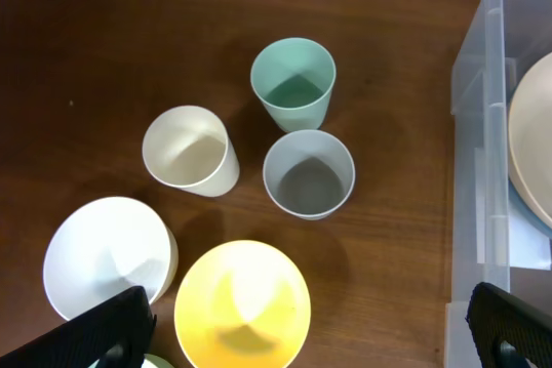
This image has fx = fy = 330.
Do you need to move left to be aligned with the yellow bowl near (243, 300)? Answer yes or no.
yes

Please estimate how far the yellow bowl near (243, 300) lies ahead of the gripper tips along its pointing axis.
17.8 centimeters

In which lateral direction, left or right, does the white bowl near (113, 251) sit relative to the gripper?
left

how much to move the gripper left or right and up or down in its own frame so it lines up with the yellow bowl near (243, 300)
left by 6.9 centimeters, down by 17.8 centimeters

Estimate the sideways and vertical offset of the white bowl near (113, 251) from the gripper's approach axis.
left by 21.4 centimeters, down by 14.8 centimeters

